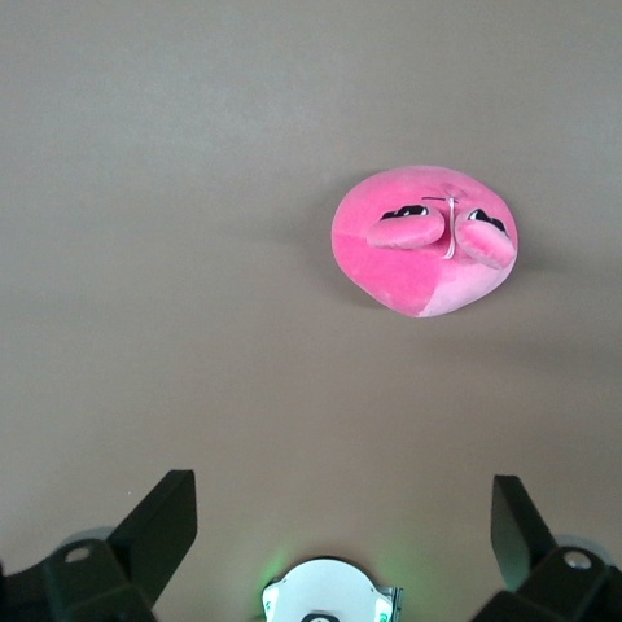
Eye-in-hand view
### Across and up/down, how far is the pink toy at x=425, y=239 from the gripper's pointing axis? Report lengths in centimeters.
It's 4.9 cm to the right and 10.2 cm up.

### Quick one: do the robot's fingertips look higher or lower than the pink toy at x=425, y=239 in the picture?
In the picture, the robot's fingertips appear lower than the pink toy at x=425, y=239.

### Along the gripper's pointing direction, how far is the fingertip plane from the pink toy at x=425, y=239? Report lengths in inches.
I'd say 9.3 in.

